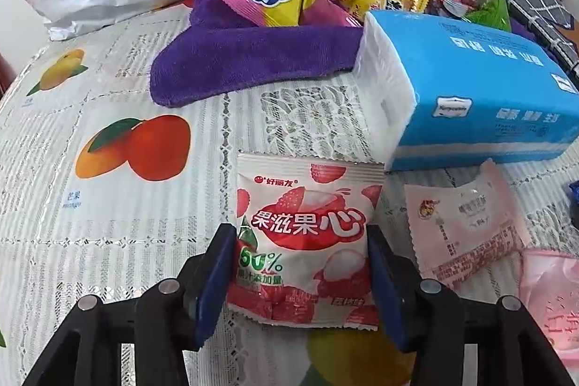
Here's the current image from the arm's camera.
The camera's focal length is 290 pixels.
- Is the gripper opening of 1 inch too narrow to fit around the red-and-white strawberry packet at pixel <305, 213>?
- Yes
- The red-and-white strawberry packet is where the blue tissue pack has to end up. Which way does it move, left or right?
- Left
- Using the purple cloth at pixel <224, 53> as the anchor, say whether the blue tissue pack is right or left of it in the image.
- Right
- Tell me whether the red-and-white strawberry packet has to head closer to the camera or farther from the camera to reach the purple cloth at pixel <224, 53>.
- Farther
